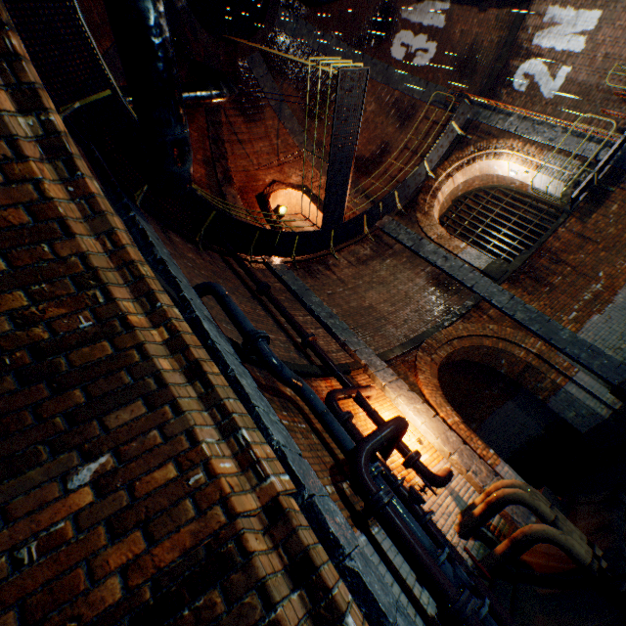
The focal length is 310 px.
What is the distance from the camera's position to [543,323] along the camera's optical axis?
937 centimetres

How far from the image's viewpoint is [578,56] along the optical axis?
9.73 meters

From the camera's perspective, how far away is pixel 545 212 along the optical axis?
1388cm

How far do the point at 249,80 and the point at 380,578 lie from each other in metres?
16.5

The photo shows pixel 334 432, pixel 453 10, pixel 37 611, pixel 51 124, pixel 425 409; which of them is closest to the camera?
pixel 37 611

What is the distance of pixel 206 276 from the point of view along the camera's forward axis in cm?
691

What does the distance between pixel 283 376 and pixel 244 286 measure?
470cm

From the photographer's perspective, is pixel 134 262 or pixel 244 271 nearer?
pixel 134 262

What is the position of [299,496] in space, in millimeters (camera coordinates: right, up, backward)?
(-88, -1219, -2080)

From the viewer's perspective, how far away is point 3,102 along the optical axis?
1.28 meters

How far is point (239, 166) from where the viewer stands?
13047 millimetres

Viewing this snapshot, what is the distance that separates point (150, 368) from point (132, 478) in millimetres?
483

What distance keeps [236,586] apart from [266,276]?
8922 millimetres

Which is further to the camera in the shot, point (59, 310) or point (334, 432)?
point (334, 432)

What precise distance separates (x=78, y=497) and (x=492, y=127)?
15201 millimetres

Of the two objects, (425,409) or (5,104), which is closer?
(5,104)

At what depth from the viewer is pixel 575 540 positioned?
4.11m

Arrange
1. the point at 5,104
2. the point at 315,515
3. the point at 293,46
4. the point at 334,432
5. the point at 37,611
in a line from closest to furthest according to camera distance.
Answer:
the point at 37,611 → the point at 5,104 → the point at 315,515 → the point at 334,432 → the point at 293,46

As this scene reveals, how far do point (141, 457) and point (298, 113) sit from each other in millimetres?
16112

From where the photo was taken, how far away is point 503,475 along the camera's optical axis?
6469 millimetres

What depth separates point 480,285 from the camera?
1048 cm

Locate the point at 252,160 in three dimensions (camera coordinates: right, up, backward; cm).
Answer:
(-259, 656, -1349)

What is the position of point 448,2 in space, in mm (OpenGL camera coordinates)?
(5045, 11565, -11656)
